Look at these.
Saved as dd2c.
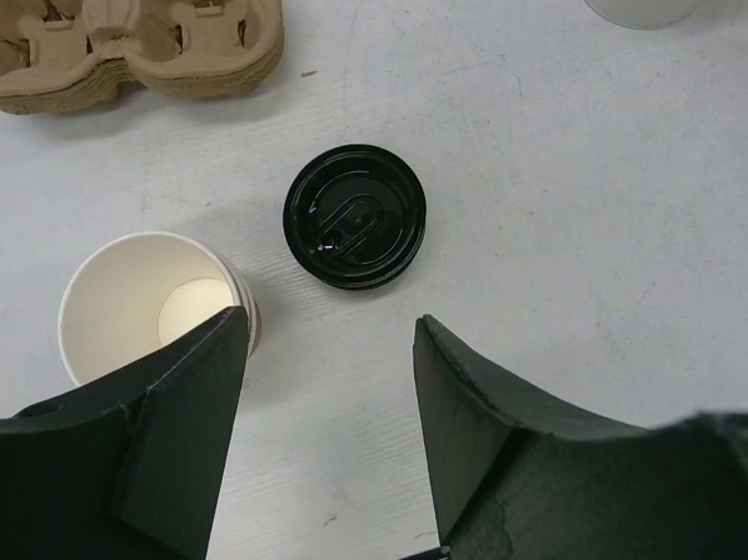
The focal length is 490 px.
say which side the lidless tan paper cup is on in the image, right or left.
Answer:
left
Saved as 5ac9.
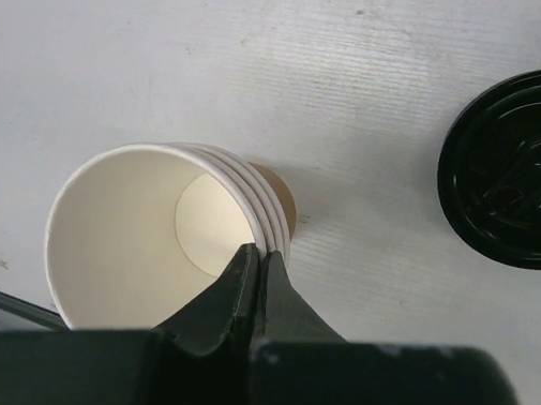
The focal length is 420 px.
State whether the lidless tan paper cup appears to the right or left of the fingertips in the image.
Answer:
left
